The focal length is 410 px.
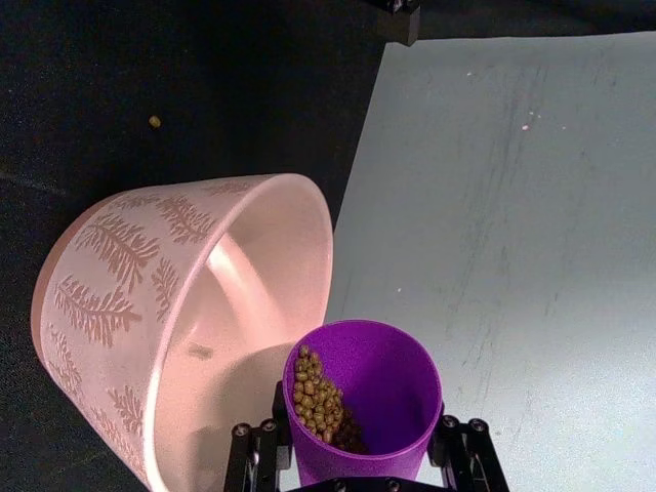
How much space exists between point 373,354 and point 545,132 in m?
0.67

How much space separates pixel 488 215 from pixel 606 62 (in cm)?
31.7

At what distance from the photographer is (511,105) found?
0.70 meters

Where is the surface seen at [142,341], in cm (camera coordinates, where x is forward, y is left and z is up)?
(11.2, 5.2, -2.7)

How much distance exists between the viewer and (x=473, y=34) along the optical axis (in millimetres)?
644

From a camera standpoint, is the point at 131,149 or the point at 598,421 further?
the point at 598,421

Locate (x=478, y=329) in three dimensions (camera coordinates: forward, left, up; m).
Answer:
(0.663, -0.249, -0.137)

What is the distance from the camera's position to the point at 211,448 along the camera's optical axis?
0.596 feet

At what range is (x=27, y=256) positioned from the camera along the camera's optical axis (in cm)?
14.6

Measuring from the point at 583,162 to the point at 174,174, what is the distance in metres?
0.68

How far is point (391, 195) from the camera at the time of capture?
0.74m

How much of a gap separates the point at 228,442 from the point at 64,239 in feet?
0.38

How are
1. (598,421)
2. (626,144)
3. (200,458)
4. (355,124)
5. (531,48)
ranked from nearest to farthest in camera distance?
(200,458)
(355,124)
(598,421)
(626,144)
(531,48)

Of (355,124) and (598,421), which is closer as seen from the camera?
(355,124)

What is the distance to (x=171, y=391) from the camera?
200 millimetres

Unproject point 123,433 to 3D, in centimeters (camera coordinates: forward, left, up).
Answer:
(11.8, 6.0, -5.5)

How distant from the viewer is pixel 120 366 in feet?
0.38

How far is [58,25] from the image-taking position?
13.9 centimetres

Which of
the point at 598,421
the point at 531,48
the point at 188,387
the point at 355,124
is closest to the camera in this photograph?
the point at 188,387

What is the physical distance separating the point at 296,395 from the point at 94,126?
5.18 inches

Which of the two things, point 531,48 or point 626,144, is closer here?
point 626,144

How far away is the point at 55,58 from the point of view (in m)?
0.14

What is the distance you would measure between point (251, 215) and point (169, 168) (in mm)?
48
